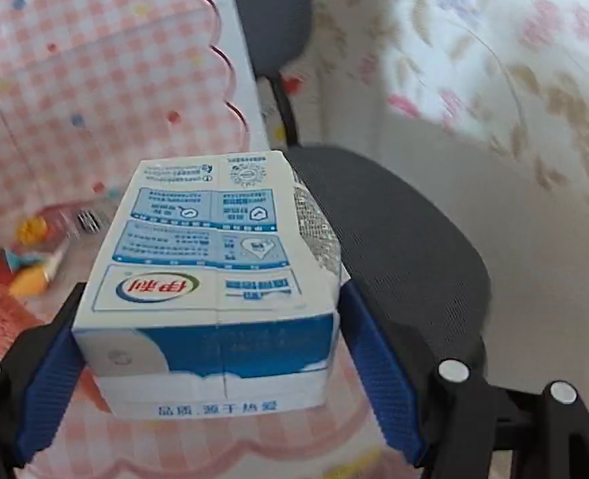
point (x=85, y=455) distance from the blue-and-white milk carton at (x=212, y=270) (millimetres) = 195
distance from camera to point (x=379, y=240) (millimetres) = 341
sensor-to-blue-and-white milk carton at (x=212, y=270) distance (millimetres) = 111
